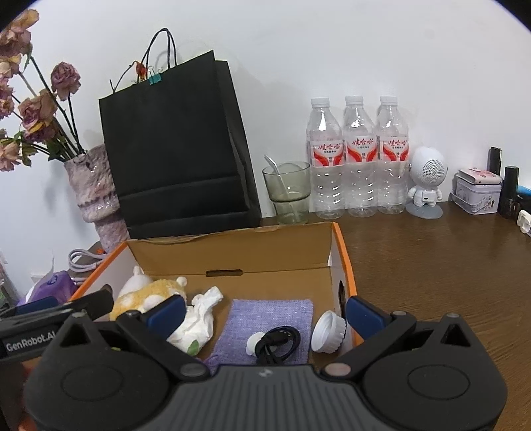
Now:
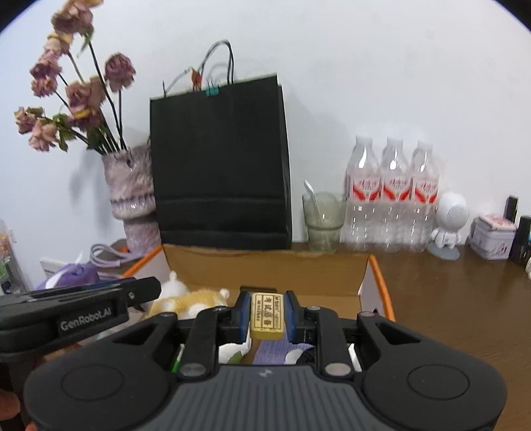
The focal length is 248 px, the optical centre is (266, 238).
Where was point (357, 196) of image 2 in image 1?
[320, 161]
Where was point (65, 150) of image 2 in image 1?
[29, 165]
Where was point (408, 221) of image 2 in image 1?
[380, 182]
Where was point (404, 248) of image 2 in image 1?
[381, 211]
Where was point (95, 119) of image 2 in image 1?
[50, 130]
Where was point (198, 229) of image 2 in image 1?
[162, 219]
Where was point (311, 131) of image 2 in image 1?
[264, 102]
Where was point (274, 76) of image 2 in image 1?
[210, 53]
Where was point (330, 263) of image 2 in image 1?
[291, 235]
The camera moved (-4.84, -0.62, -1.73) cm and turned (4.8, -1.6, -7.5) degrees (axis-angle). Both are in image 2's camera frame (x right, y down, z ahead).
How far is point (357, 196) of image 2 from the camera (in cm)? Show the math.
Same point in image 1: (320, 161)
Lens distortion: too large to triangulate
Depth: about 42.6 cm
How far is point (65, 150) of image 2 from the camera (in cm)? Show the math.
Same point in image 1: (29, 165)
Lens distortion: too large to triangulate
Depth: about 36.7 cm
